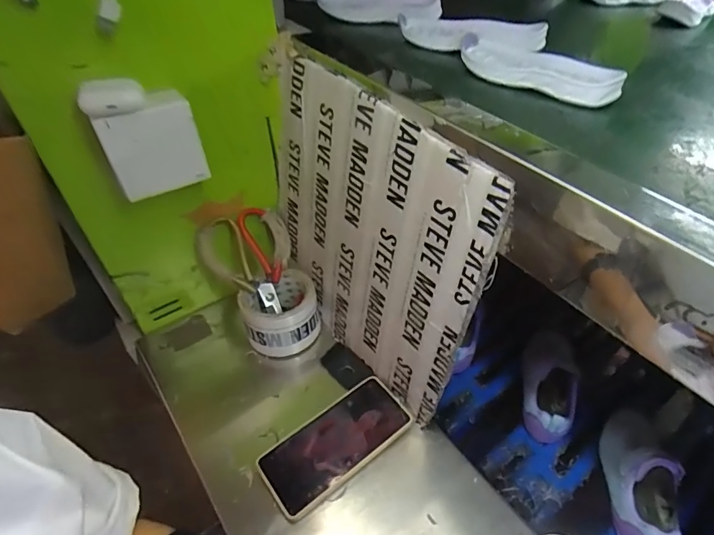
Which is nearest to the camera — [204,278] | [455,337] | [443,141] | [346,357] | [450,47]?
[443,141]

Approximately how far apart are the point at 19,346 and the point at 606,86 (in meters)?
0.814

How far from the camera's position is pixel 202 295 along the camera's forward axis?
669 millimetres

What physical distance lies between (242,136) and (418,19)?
27.8cm

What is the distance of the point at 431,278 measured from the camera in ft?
1.359

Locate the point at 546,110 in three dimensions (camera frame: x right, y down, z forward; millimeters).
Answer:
(178, -148, 398)

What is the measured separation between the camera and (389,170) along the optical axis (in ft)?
1.376

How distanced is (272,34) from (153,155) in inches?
7.17

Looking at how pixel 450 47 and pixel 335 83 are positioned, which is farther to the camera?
pixel 450 47

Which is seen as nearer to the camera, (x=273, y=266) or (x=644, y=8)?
(x=273, y=266)

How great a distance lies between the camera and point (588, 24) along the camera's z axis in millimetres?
682

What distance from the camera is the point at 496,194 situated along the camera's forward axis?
328mm

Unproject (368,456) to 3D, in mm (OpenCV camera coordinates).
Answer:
(13, 209, 484)

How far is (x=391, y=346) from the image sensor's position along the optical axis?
1.700ft

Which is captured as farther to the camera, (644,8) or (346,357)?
(644,8)

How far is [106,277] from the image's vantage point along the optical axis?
0.579 metres

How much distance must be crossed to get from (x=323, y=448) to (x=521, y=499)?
236mm

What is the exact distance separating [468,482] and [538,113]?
398 mm

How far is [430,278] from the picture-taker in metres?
0.416

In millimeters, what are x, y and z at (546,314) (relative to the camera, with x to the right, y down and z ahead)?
(318, 79, 706)

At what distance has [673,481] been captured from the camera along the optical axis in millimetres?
426

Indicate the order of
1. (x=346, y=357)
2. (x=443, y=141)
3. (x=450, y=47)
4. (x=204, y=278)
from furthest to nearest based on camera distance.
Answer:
(x=204, y=278) → (x=346, y=357) → (x=450, y=47) → (x=443, y=141)

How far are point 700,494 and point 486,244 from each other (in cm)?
43.0
